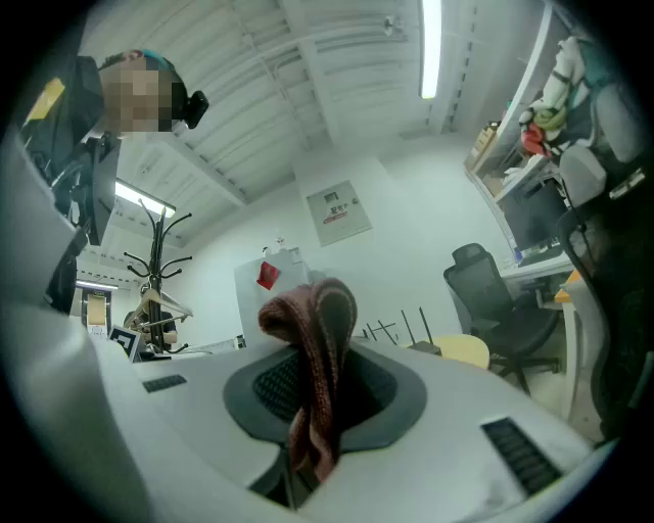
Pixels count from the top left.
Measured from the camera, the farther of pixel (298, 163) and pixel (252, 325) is pixel (298, 163).
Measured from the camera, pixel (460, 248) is 1.02 metres away.
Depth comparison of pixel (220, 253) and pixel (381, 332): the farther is pixel (220, 253).
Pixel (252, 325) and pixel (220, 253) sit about 1.52 metres from each other.
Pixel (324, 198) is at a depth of 1.45 metres.
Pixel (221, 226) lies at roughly 2.04 metres from the camera.
